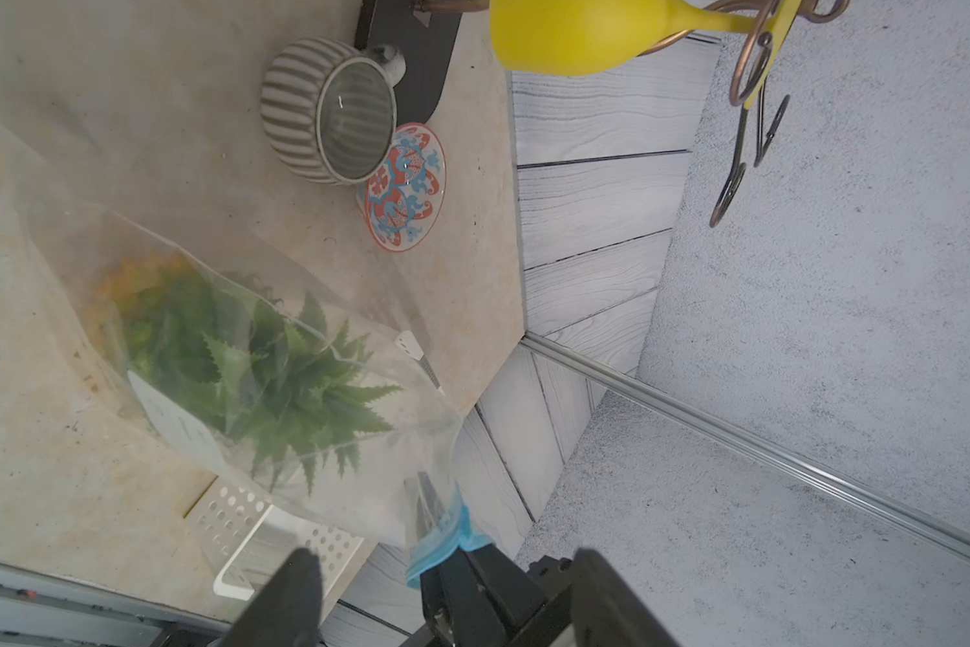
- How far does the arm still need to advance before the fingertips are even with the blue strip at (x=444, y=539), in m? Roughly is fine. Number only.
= 0.08
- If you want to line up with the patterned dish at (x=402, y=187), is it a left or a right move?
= left
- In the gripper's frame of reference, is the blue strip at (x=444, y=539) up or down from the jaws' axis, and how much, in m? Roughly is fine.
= down: 0.09
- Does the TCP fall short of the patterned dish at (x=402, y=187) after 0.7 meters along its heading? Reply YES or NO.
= NO.
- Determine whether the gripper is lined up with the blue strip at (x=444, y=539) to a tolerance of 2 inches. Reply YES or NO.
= NO.
